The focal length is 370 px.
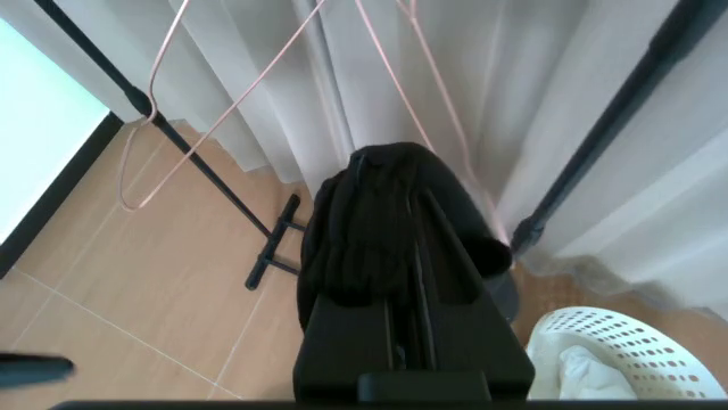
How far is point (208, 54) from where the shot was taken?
0.881 metres

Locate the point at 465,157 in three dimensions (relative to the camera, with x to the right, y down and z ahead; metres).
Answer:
(0.256, -0.119, 0.932)

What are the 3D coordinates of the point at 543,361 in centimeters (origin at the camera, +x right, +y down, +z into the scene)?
(55.1, 48.1, 113.0)

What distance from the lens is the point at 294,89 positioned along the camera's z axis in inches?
35.95

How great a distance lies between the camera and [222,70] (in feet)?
3.027

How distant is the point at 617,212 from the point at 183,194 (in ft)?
5.205

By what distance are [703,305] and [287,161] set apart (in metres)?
1.380

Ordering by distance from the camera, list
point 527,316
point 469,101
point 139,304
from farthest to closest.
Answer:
point 139,304
point 527,316
point 469,101

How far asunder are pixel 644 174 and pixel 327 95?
635mm

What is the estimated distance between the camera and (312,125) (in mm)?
1059

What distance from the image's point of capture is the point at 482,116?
2.511 feet

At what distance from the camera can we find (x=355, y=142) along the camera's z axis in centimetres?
95.0

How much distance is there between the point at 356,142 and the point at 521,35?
489mm

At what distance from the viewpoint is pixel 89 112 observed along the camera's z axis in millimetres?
1719

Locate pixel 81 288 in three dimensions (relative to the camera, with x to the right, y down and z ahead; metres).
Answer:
(-1.150, 0.340, 1.481)

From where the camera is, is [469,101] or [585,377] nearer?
[469,101]

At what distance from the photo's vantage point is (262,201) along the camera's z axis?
1.561 m

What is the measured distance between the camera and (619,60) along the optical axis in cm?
47.5

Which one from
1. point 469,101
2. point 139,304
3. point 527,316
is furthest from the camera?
point 139,304

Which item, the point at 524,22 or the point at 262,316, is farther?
the point at 262,316

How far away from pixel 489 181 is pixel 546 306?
1.949ft

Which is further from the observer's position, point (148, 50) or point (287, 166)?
point (287, 166)

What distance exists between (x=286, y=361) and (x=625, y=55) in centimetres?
124.0
